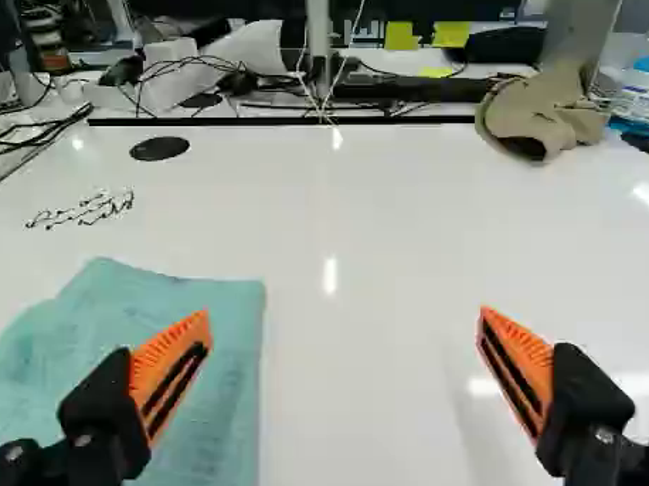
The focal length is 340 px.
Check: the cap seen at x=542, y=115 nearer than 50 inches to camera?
Yes.

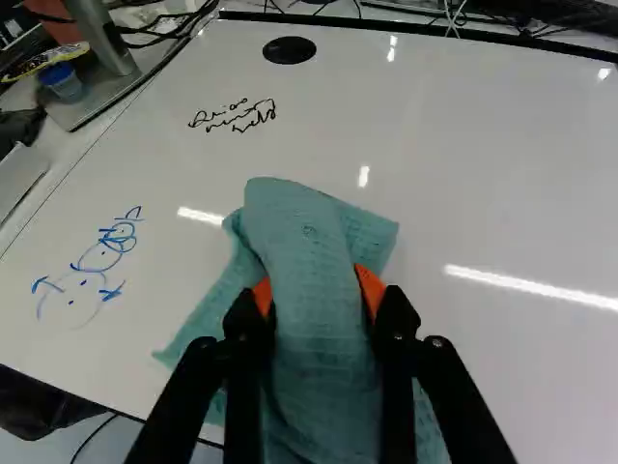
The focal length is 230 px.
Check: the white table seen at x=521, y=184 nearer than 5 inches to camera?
No.

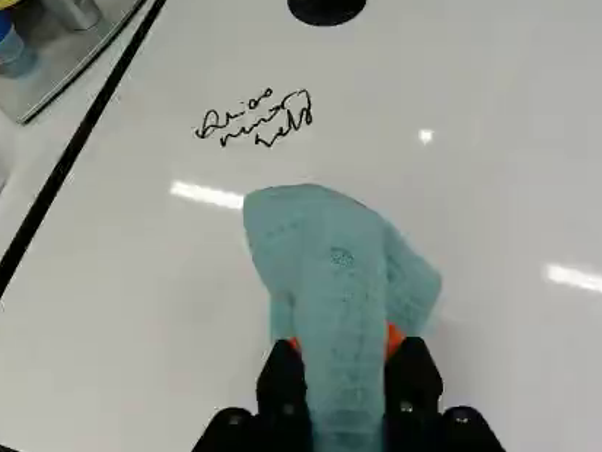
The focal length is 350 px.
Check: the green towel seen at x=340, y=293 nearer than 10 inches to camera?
Yes.

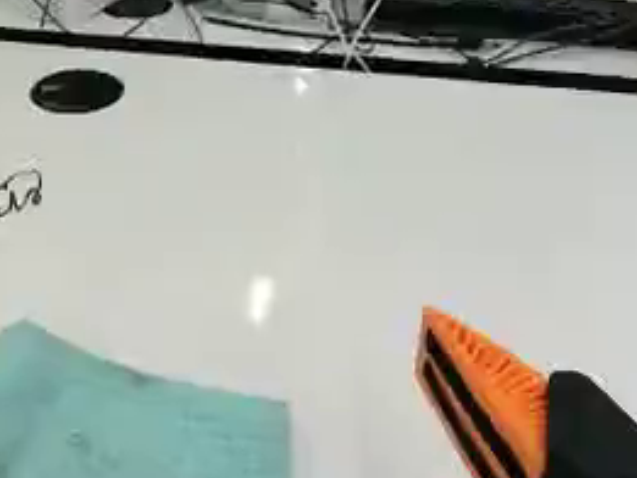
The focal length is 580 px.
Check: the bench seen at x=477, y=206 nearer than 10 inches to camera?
No.

